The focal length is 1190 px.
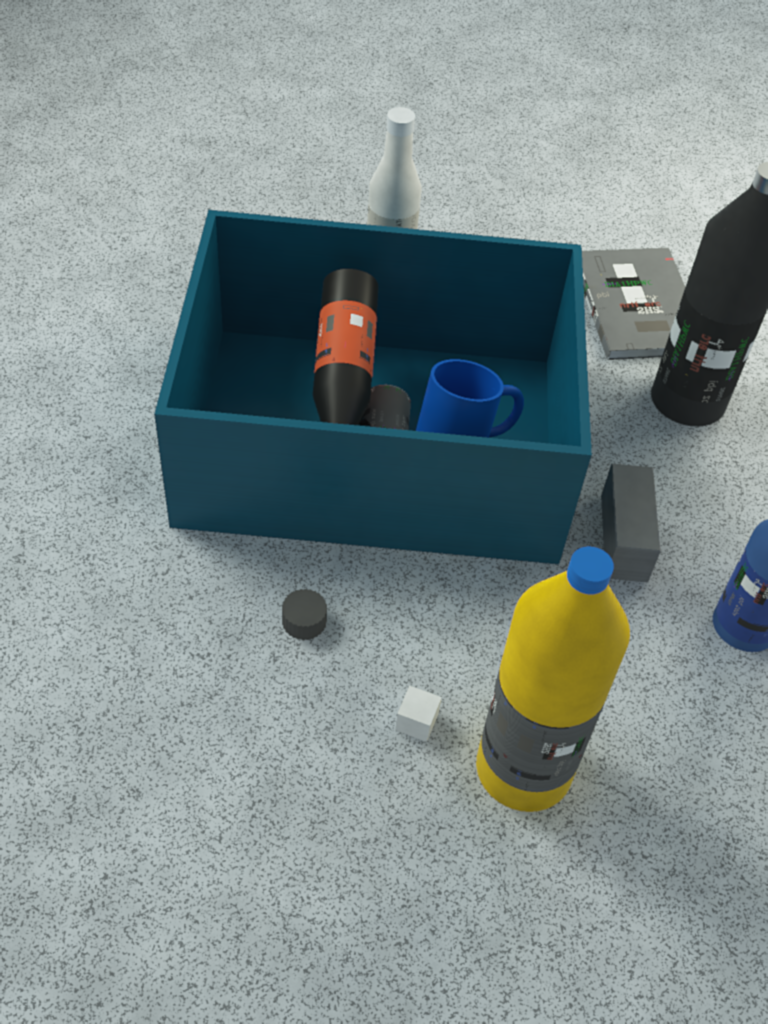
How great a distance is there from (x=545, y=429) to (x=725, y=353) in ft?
0.682

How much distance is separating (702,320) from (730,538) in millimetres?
230

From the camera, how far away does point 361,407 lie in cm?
121.4

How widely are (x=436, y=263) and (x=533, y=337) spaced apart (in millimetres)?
153

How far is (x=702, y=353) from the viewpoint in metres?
1.268

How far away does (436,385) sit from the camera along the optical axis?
44.30 inches

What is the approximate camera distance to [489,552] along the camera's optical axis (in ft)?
3.973

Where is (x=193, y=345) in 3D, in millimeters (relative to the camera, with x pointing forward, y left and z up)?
(1205, 192, 168)

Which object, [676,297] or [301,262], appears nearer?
[301,262]

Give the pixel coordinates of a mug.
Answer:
(465, 411)

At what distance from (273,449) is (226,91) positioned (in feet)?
2.680

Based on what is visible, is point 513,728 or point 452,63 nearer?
point 513,728

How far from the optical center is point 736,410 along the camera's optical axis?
137.1 centimetres

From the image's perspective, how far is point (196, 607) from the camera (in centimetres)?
116.0

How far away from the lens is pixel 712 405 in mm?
1326

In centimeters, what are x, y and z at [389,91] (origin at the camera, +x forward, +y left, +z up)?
(173.3, -0.8, 61.1)

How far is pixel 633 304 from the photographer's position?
1451 mm

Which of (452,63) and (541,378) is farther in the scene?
(452,63)
